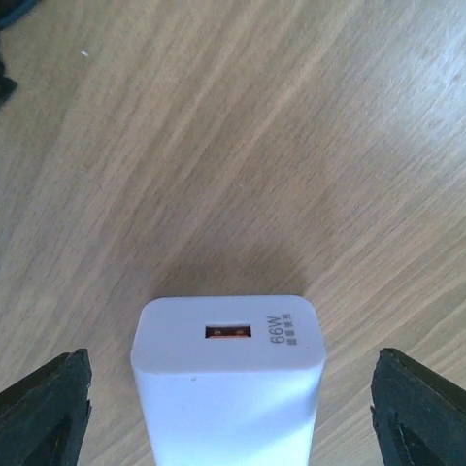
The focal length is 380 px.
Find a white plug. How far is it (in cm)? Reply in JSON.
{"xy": [229, 366], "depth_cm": 9.2}
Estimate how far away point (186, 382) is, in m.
0.092
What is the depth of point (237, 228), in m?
0.103
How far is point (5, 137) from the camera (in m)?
0.090
